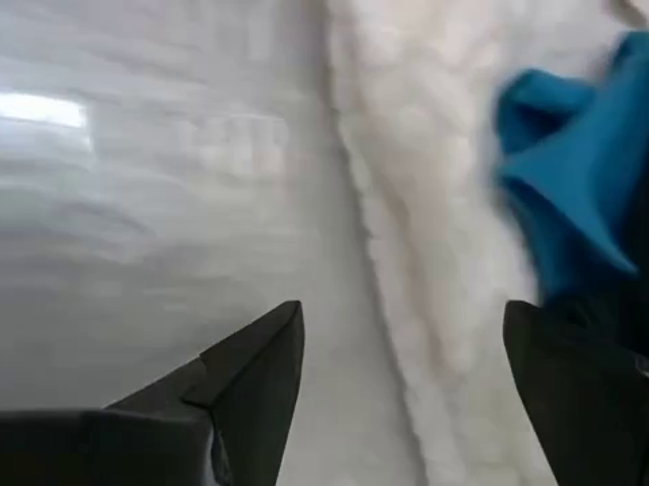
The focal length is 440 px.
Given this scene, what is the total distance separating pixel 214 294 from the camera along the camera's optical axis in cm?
12.4

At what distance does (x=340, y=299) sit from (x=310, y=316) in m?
0.013

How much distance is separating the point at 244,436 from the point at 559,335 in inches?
2.37

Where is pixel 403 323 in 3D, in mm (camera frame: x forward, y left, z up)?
(162, -30, -30)

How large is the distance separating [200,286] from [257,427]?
54mm

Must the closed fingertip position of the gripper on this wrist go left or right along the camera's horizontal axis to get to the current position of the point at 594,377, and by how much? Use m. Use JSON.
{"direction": "right", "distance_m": 0.024}

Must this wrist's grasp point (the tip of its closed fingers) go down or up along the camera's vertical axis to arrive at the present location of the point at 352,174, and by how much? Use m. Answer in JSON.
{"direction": "up", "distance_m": 0.044}

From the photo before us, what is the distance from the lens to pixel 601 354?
71mm

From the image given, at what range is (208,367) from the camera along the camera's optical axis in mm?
73

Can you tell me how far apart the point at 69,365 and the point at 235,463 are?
0.058 m

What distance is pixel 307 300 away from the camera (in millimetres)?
143

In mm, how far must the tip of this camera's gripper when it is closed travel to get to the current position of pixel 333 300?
44

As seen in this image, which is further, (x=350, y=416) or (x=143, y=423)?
(x=350, y=416)

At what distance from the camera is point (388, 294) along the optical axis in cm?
16.1

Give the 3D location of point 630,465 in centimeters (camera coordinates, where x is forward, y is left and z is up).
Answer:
(5.9, -4.5, -3.3)

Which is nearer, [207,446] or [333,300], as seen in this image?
[207,446]

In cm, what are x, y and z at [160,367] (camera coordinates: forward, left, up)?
(11.6, 4.2, -3.2)

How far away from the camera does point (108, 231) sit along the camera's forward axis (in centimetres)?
10.9

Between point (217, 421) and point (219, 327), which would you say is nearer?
point (217, 421)

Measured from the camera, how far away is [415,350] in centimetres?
16.2

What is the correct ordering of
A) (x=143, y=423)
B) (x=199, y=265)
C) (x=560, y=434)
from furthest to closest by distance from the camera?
1. (x=199, y=265)
2. (x=560, y=434)
3. (x=143, y=423)

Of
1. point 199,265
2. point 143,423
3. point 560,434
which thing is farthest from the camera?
point 199,265

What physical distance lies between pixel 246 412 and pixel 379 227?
0.320ft

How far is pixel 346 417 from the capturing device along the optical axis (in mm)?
153

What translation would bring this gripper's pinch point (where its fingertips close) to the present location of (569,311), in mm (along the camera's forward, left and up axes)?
(57, -77, -7)

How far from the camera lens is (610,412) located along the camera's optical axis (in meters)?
0.064
